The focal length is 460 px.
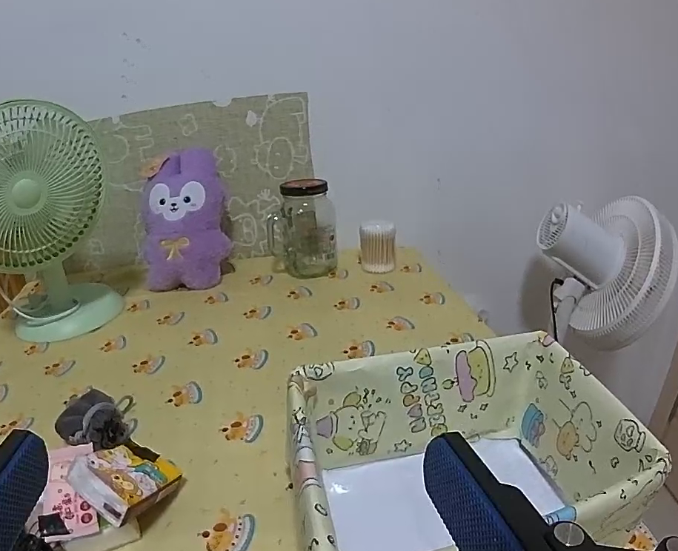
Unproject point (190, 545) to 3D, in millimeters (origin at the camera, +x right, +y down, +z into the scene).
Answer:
(-90, 179, 253)

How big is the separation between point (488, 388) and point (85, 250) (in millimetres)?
702

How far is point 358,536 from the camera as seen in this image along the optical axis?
0.26 metres

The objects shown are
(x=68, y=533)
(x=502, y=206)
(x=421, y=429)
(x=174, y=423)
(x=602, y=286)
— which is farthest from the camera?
(x=502, y=206)

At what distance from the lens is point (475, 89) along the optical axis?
763 mm

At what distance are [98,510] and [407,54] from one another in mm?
771

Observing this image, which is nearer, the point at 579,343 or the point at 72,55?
the point at 72,55

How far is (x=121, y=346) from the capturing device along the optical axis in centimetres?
50.7

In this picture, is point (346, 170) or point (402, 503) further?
point (346, 170)

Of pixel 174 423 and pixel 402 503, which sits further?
pixel 174 423

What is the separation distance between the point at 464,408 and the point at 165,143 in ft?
2.03

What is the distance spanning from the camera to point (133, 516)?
238 mm

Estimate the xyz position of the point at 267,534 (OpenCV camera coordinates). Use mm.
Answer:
(-40, 172, 267)

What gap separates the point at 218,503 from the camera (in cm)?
29.0

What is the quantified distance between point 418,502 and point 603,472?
12.8cm

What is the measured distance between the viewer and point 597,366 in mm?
1053

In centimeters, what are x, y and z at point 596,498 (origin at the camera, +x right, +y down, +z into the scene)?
(12.7, 9.7, 17.0)

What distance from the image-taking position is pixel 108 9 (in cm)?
59.1

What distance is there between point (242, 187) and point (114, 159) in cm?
22.5

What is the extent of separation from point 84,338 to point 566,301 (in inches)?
30.98

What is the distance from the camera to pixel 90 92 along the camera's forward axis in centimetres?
63.3

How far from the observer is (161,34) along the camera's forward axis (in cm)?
62.9

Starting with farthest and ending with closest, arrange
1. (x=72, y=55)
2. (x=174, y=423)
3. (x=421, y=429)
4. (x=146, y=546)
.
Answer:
(x=72, y=55), (x=174, y=423), (x=421, y=429), (x=146, y=546)
